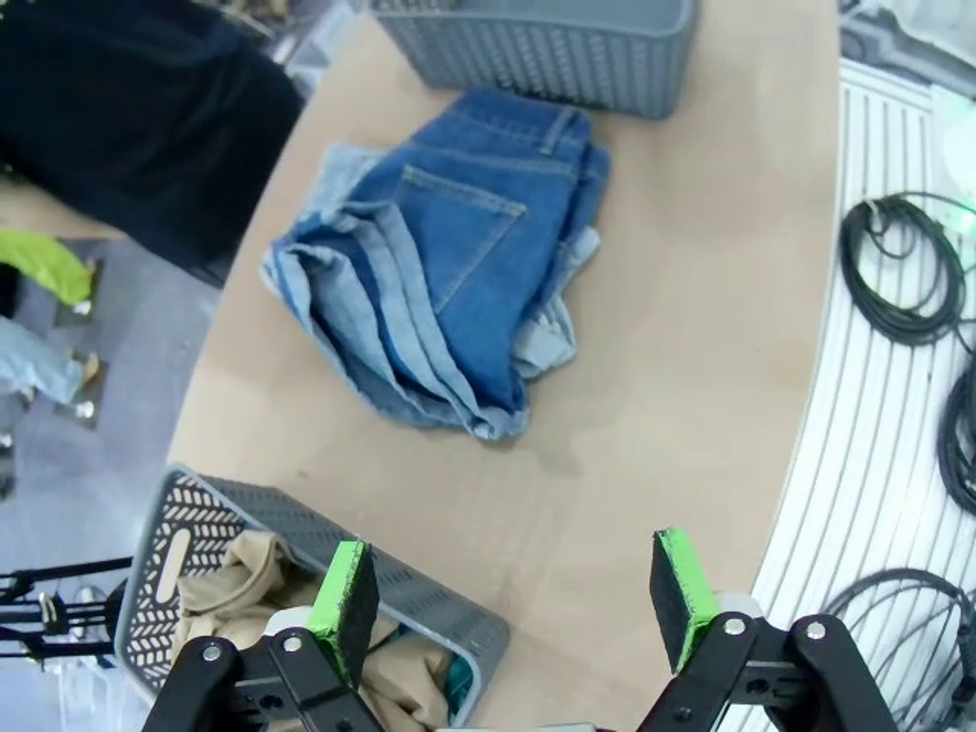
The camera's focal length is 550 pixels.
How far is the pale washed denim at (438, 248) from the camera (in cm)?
44.4
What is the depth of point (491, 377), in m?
0.40
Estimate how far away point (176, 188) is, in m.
0.60
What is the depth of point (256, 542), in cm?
34.5
